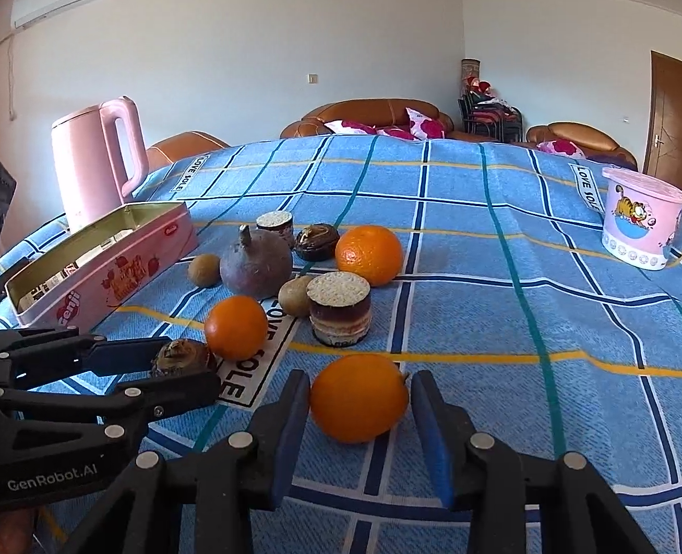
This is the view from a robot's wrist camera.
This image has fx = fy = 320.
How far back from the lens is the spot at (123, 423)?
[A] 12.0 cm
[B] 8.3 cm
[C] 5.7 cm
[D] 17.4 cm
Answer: B
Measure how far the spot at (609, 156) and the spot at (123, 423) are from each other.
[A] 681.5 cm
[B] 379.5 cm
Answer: B
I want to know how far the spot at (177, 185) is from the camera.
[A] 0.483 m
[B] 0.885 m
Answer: A
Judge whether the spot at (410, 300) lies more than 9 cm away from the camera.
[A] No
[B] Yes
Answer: B
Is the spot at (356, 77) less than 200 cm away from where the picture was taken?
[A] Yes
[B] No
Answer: B
